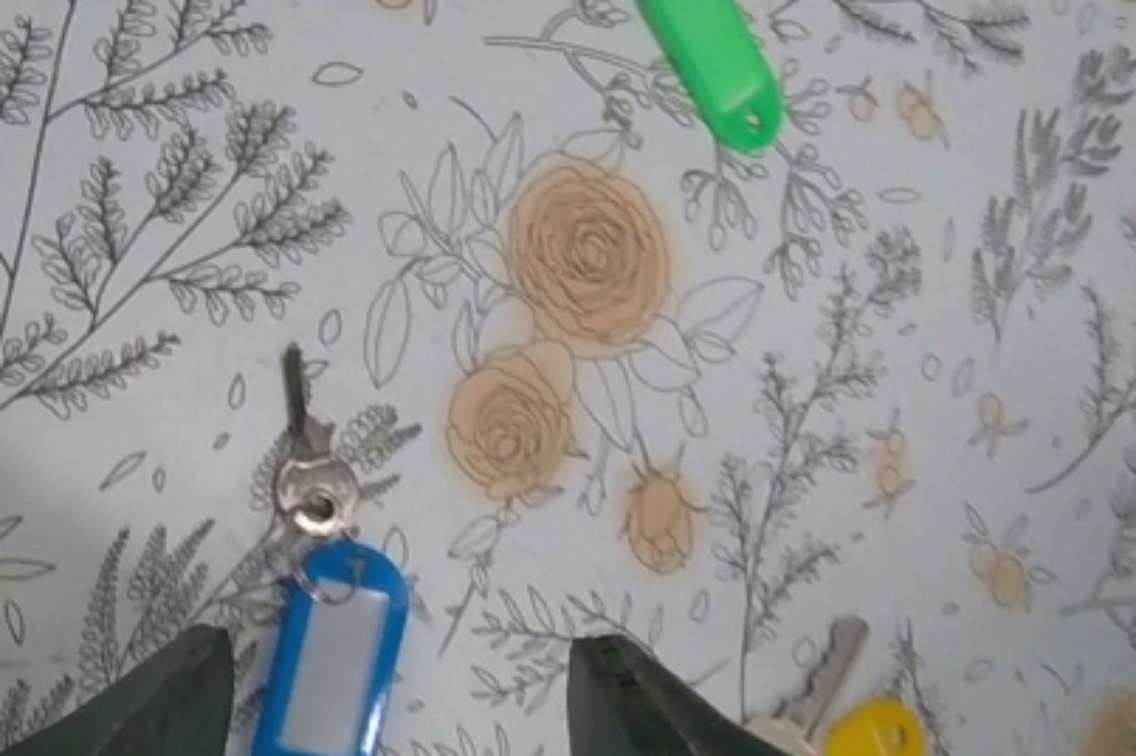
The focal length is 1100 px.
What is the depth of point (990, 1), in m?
0.281
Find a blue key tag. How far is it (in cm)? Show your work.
Position in the image: (348, 590)
Endpoints: (273, 668), (388, 693)
Apparent size = sqrt((388 - 273)^2 + (693 - 668)^2) = 118 px
Real size: about 2.1 cm
Depth = focal length * real size / apparent size = 1100 * 2.1 / 118 = 19.6 cm
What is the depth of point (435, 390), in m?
0.207
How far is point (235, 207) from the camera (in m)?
0.192
